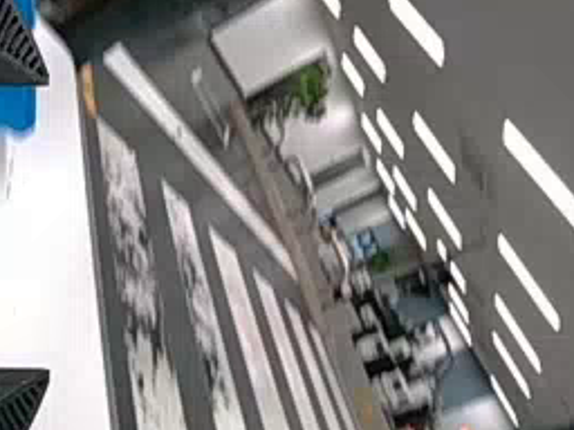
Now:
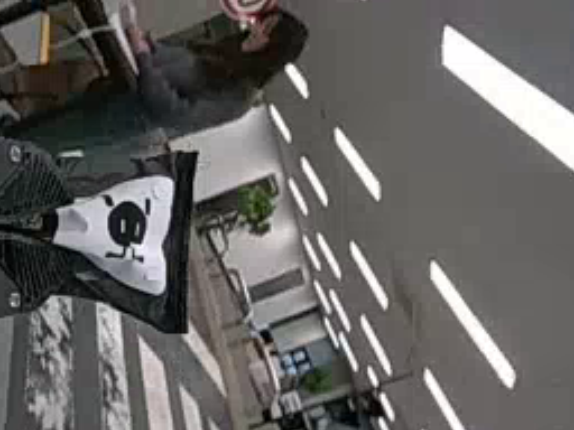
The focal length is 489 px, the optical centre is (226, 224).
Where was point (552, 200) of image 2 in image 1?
out of view
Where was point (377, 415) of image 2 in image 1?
[448, 285]
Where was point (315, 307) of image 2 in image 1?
[378, 190]
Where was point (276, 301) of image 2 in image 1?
[338, 186]
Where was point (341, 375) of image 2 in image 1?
[409, 254]
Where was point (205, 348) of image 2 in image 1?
[272, 238]
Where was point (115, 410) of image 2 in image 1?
[197, 296]
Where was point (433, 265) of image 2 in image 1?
[507, 125]
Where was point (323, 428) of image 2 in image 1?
[394, 304]
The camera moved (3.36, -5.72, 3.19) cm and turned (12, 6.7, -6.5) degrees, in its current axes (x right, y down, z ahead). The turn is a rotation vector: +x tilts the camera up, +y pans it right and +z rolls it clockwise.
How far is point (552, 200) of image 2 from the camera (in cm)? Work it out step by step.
Match in image 1: out of view, so can't triangulate
Depth: about 260.7 cm
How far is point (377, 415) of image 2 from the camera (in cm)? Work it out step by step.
Match in image 1: (448, 285)
Lens distortion: small
With the camera's turn undone = (448, 285) rotated by (-12, -6.7, 6.5) degrees = (378, 410)
Disparity in y = 410 - 415 = -5 px, too small to triangulate
Depth: about 689.9 cm
